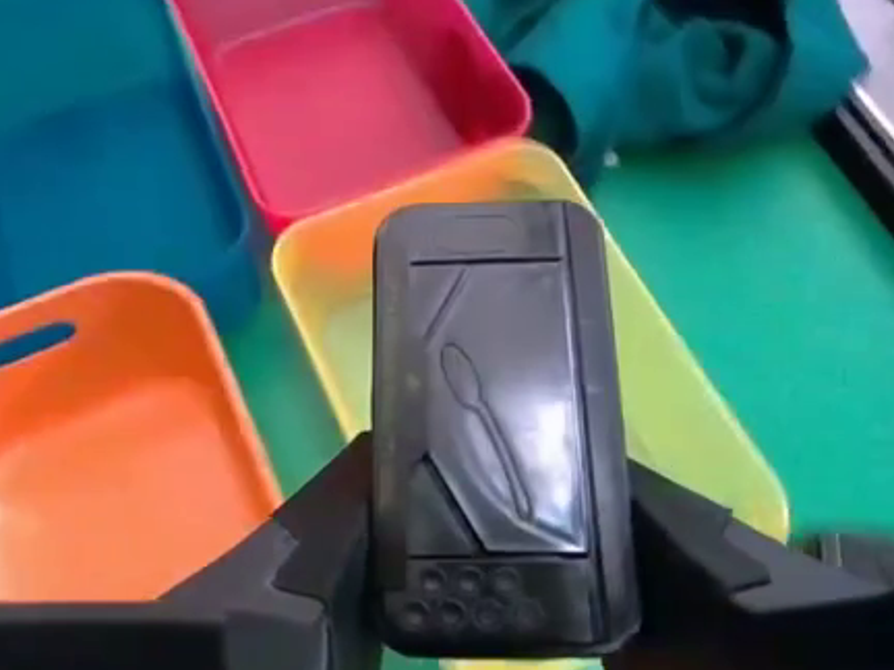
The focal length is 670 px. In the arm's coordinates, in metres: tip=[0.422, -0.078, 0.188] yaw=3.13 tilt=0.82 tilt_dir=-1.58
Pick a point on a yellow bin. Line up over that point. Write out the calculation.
Yellow bin: pixel (696, 437)
Where the gripper would land: (480, 460)
Offset right in the image ~ 0.096 m
Offset up in the image ~ 0.052 m
Image right, in the arm's axes = (cos(yaw), sin(yaw)) = (cos(3.13), sin(3.13)) = (-1.000, 0.012)
Image up, in the arm's axes = (-sin(yaw), cos(yaw)) = (-0.012, -1.000)
Move = offset right * image right + offset up * image up = 0.096 * (-1.000, 0.012) + 0.052 * (-0.012, -1.000) = (-0.097, -0.051) m
Goal = tip + move = (0.422, -0.078) + (-0.097, -0.051) = (0.325, -0.129) m
Distance to move = sqrt((-0.097)**2 + (-0.051)**2) = 0.110 m
Lined up before the move (within 0.02 m)? 0.110 >= 0.02, so no
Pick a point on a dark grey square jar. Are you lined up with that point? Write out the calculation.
Dark grey square jar: pixel (499, 414)
Where the gripper would land: (480, 460)
Offset right in the image ~ 0.000 m
Offset up in the image ~ -0.003 m
Image right, in the arm's axes = (cos(yaw), sin(yaw)) = (cos(3.13), sin(3.13)) = (-1.000, 0.012)
Image up, in the arm's axes = (-sin(yaw), cos(yaw)) = (-0.012, -1.000)
Move = offset right * image right + offset up * image up = 0.000 * (-1.000, 0.012) + (-0.003) * (-0.012, -1.000) = (0.000, 0.003) m
Goal = tip + move = (0.422, -0.078) + (0.000, 0.003) = (0.422, -0.075) m
Distance to move = sqrt(0.000**2 + 0.003**2) = 0.003 m
Lined up (within 0.02 m)? 0.003 < 0.02, so yes
